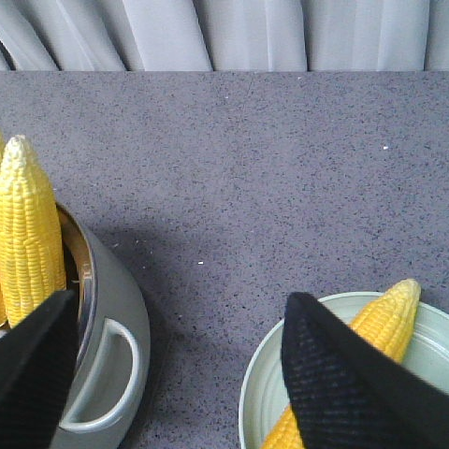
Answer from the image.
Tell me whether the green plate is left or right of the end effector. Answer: Should be right.
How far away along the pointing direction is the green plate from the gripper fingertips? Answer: 18.2 cm along the approach axis.
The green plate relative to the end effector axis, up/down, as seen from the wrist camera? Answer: Nudge it 15.4 cm down.
